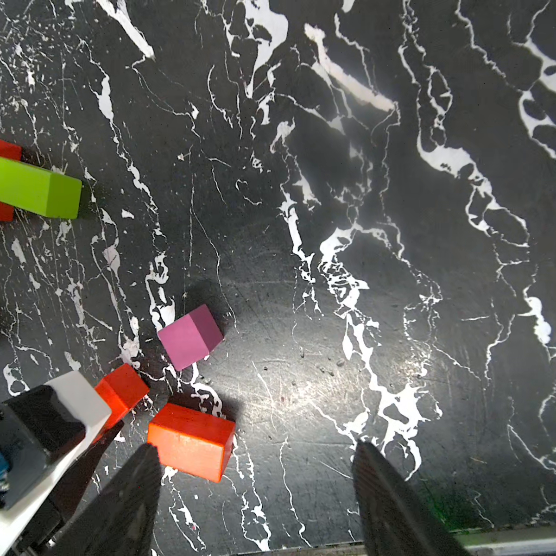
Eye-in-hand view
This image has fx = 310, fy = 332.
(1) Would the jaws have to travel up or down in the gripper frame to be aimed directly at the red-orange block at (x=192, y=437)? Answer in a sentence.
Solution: Go down.
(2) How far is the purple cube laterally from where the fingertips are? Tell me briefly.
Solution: Just about 51 millimeters left.
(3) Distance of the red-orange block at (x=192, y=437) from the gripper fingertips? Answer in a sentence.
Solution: I'd put it at 148 millimeters.
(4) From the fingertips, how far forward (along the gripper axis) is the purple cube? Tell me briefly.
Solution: 111 millimeters along the approach axis.
